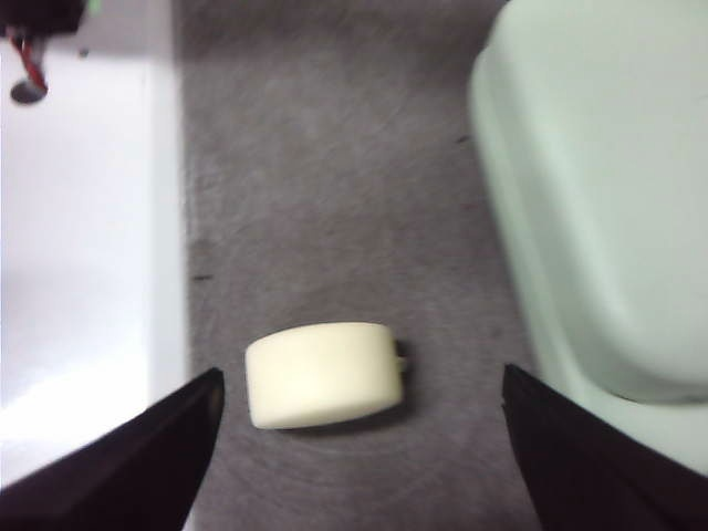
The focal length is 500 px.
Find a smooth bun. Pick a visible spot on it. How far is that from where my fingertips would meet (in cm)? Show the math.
Where the fingertips would meet: pixel (366, 383), depth ≈ 12.3 cm
Smooth bun: pixel (323, 375), depth ≈ 19.0 cm
Ahead = object depth - fingertip depth = 19.0 - 12.3 = 6.7 cm
Right of the fingertips ≈ -1.6 cm
Down from the fingertips ≈ 1.3 cm
Straight-line distance = √(ahead² + right² + down²) = √(6.7² + (-1.6)² + 1.3²) = 7.0 cm
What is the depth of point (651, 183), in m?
0.16
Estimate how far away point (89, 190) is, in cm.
25.8
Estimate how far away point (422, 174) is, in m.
0.27
